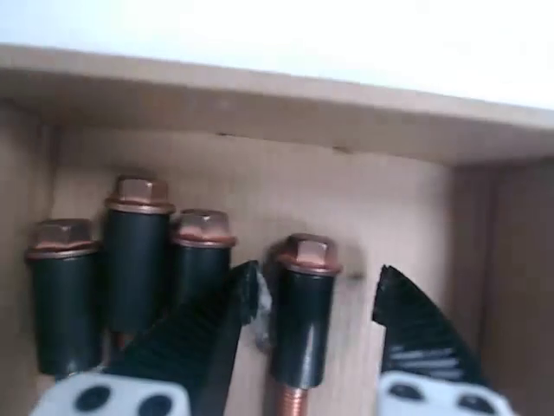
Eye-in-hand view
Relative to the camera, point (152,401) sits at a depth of 0.072 meters.
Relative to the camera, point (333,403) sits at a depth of 0.132 meters.
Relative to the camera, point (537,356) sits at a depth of 0.106 meters.
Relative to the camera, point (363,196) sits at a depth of 0.129 meters.
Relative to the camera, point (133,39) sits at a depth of 0.119 meters.
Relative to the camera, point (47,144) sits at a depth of 0.119 meters.
